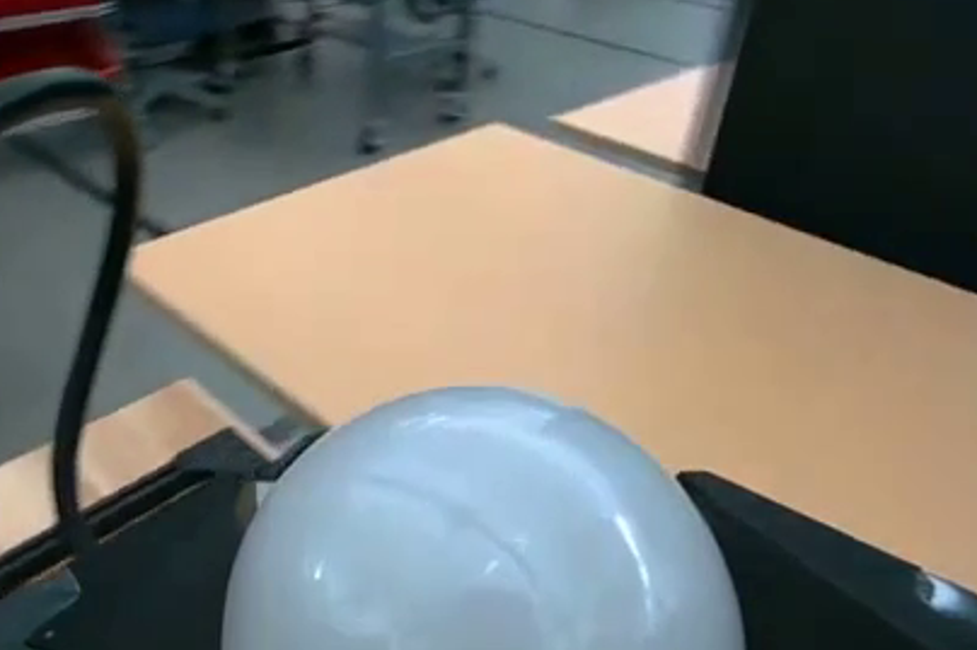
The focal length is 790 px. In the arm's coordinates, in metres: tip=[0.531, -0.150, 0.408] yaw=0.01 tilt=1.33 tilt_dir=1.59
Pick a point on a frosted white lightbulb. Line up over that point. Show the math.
Frosted white lightbulb: pixel (480, 588)
Spot straight below the gripper: below the image
Gap right in the image ~ -0.001 m
Gap up in the image ~ -0.031 m, ignoring height (the point only appears above the landing spot because of the viewpoint)
Image right, in the arm's axes = (cos(yaw), sin(yaw)) = (cos(0.01), sin(0.01)) = (1.000, 0.010)
Image up, in the arm's axes = (-sin(yaw), cos(yaw)) = (-0.010, 1.000)
Move = gap right * image right + gap up * image up = -0.001 * (1.000, 0.010) + (-0.031) * (-0.010, 1.000) = (-0.001, -0.031) m
Target = tip + move = (0.531, -0.150) + (-0.001, -0.031) = (0.530, -0.181) m
Distance to move = sqrt((-0.001)**2 + (-0.031)**2) = 0.031 m
Lined up before moving (within 0.02 m)? 0.031 >= 0.02, so no
